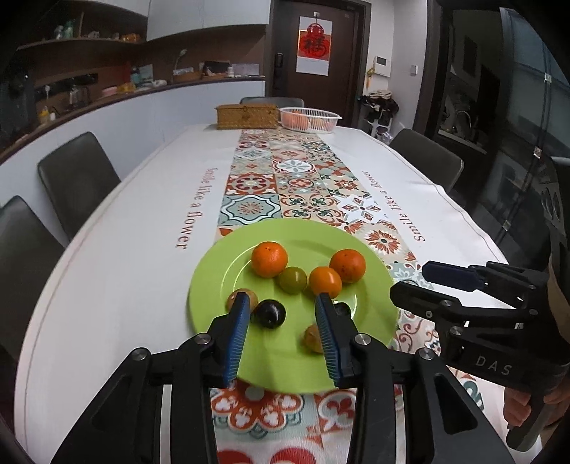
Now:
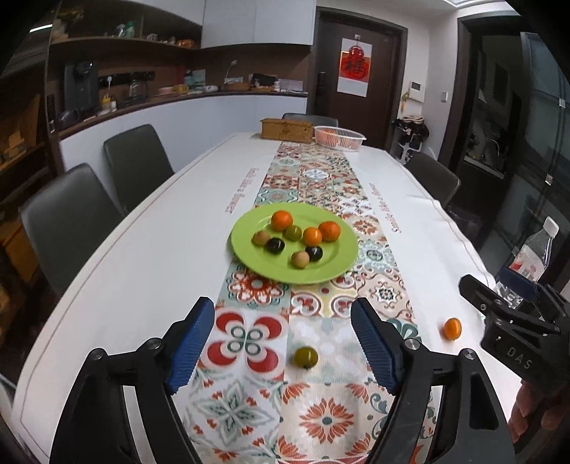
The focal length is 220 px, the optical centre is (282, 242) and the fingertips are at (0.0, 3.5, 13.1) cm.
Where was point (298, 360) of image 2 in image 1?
out of view
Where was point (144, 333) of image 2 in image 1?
out of view
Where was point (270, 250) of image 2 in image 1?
[262, 325]
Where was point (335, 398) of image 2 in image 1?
out of view
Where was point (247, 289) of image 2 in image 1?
[241, 406]
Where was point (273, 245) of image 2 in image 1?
[267, 318]
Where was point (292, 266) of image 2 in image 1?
[307, 350]
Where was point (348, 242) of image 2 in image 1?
[379, 281]
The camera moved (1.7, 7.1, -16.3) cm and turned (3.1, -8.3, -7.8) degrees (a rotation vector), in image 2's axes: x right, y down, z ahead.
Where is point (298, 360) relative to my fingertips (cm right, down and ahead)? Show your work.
Match in image 1: out of view, so can't triangulate
Depth ≈ 20.7 cm
Right of the camera ≈ 1.7 cm
Down from the camera ≈ 12.4 cm
Offset = (right, down, depth) - fingertips = (1.7, 12.4, 20.7) - (0.0, 3.5, 13.1) = (1.7, 8.9, 7.6) cm
If I closed now, would that point be between the fingertips? no
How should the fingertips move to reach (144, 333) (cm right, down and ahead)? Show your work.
Match in image 1: out of view, so can't triangulate
Depth ≈ 22.5 cm
Right of the camera ≈ -17.8 cm
Down from the camera ≈ 11.8 cm
Offset = (right, down, depth) - fingertips = (-17.8, 11.8, 22.5) - (0.0, 3.5, 13.1) = (-17.8, 8.3, 9.4) cm
If I closed now, would that point be between the fingertips? no
